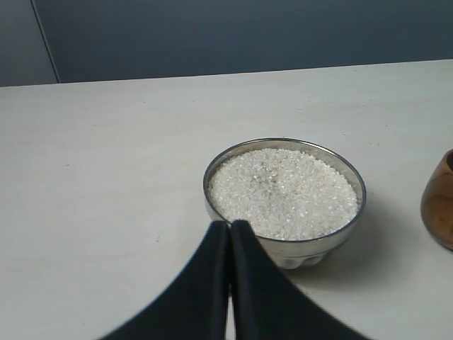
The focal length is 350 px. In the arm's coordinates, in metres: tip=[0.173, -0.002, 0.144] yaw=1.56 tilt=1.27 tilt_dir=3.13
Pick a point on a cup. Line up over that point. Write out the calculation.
Cup: pixel (440, 207)
Spot straight below the gripper: below the image
Offset right in the image ≈ 0.178 m
Offset up in the image ≈ 0.131 m
Image right, in the arm's axes = (cos(yaw), sin(yaw)) = (cos(1.56), sin(1.56)) = (0.011, 1.000)
Image up, in the arm's axes = (-sin(yaw), cos(yaw)) = (-1.000, 0.011)
Move = offset right × image right + offset up × image up = 0.178 × (0.011, 1.000) + 0.131 × (-1.000, 0.011) = (-0.129, 0.179) m
Goal = tip + move = (0.173, -0.002) + (-0.129, 0.179) = (0.044, 0.177) m
Length of the move = √((-0.129)² + 0.179²) = 0.221 m
Lined up before the move (within 0.02 m)? 0.221 ≥ 0.02, so no
